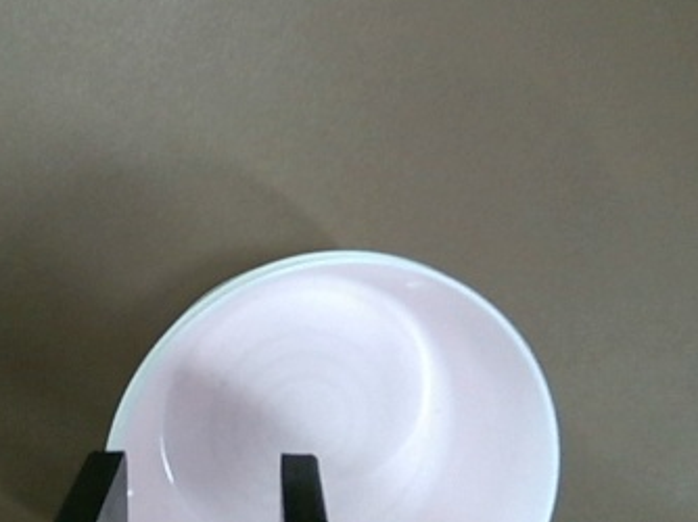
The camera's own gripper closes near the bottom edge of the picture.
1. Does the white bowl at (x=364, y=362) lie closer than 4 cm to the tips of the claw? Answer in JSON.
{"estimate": false}
